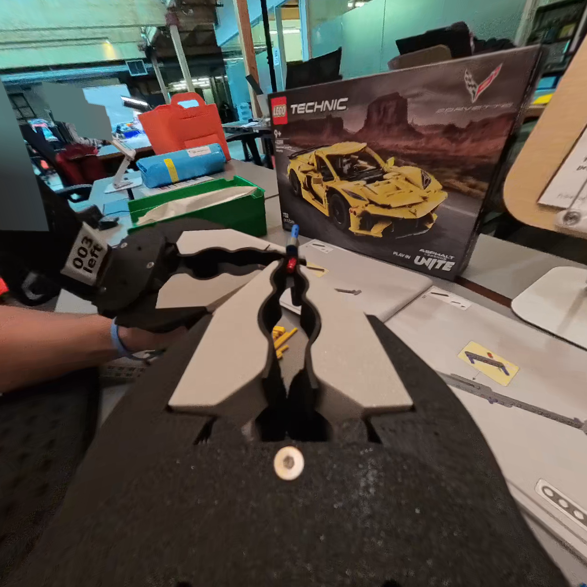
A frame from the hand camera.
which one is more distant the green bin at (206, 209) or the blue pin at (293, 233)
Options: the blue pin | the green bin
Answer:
the green bin
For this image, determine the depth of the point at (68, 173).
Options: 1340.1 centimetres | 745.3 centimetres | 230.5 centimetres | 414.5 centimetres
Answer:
230.5 centimetres
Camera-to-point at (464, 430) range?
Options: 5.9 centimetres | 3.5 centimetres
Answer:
5.9 centimetres
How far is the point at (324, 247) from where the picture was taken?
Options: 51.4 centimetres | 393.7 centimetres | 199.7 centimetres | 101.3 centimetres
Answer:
51.4 centimetres
